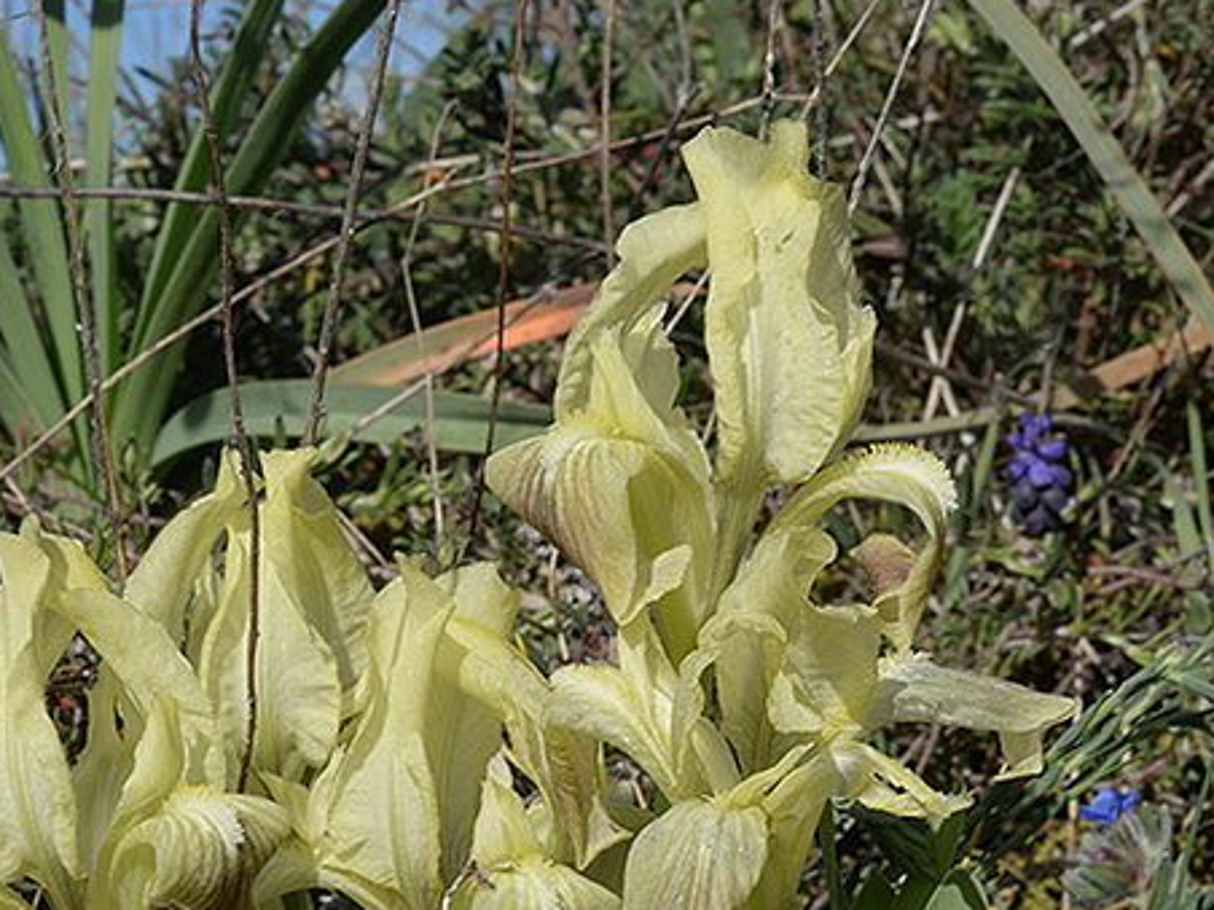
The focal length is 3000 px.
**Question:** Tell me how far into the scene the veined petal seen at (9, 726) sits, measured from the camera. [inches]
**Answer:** Somewhere near 16.1 in.

